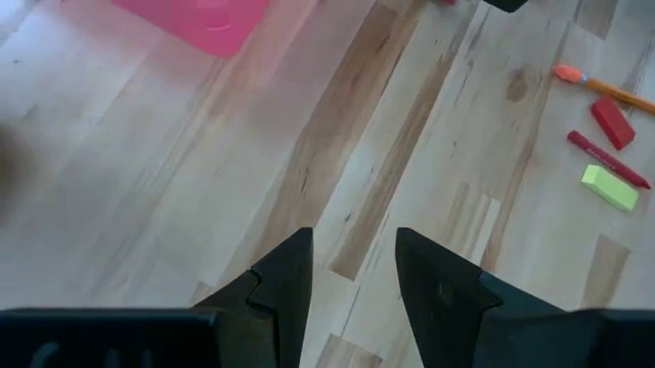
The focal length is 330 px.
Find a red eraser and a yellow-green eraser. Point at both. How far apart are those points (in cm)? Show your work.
Red eraser: at (619, 132), depth ≈ 30.5 cm
Yellow-green eraser: at (601, 182), depth ≈ 29.4 cm
Offset in the image plane ≈ 5.4 cm
Depth offset = 30.5 − 29.4 = 1.1 cm
Distance = √(offset in the image plane² + depth offset²) = √(5.4² + 1.1²) = 5.5 cm
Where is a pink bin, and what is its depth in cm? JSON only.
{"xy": [215, 24], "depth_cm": 22.2}
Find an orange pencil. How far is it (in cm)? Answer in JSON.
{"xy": [567, 72], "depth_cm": 30.7}
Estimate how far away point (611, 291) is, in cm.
28.2
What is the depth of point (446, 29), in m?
0.305
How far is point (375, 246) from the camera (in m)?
0.259
